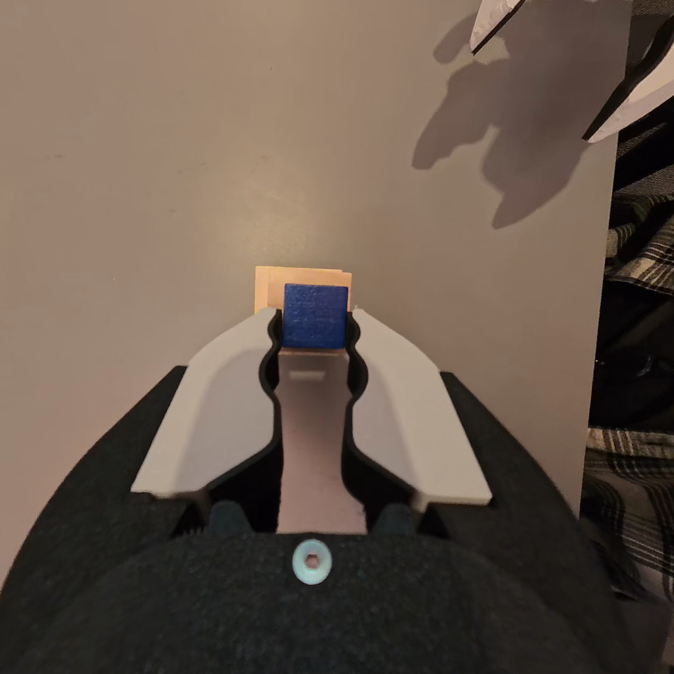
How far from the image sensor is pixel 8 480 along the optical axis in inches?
8.37

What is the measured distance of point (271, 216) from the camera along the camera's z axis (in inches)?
9.10

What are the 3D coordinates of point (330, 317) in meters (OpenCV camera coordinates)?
(-0.004, -0.008, 0.128)

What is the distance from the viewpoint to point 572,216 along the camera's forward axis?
0.27 m

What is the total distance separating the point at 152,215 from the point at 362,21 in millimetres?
201

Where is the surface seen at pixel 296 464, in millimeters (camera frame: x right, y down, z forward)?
(-33, 97, 246)

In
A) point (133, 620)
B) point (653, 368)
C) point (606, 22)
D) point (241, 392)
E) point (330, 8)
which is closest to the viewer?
point (133, 620)

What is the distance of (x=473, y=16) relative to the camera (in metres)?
0.25

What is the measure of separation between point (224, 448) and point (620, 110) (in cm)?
21.5

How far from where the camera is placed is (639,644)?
37.3 cm

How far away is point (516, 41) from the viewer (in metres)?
0.25

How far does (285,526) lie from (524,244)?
0.29 m

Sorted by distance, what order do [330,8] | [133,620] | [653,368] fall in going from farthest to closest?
[653,368] → [330,8] → [133,620]

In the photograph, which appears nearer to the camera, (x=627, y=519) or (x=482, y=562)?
(x=482, y=562)

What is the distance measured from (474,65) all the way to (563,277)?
0.17m

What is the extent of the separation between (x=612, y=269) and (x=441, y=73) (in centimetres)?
27.5

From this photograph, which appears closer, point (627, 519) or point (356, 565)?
point (356, 565)

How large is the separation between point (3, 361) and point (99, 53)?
0.22m

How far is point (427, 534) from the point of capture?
0.07m

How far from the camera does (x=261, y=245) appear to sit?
232mm

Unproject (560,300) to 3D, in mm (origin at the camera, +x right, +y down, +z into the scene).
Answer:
(176, -29, 273)

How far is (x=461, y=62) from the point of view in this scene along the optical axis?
9.70 inches

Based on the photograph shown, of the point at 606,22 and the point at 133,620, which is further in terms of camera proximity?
the point at 606,22
